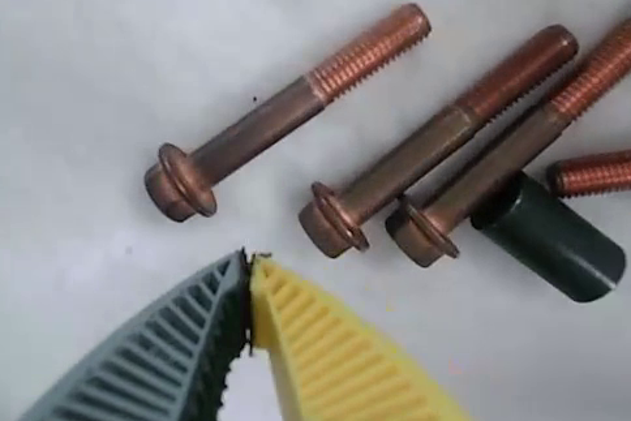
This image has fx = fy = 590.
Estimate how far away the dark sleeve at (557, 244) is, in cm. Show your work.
Actual span ~ 3.7 cm
Opposite edges: (495, 196), (614, 287)
Apparent span = sqrt((614 - 495)**2 + (287 - 196)**2) = 150 px
Depth = focal length * actual span / apparent span = 590 * 3.7 / 150 = 14.6 cm
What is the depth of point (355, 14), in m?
0.147
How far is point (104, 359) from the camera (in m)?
0.097
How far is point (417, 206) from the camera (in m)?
0.149
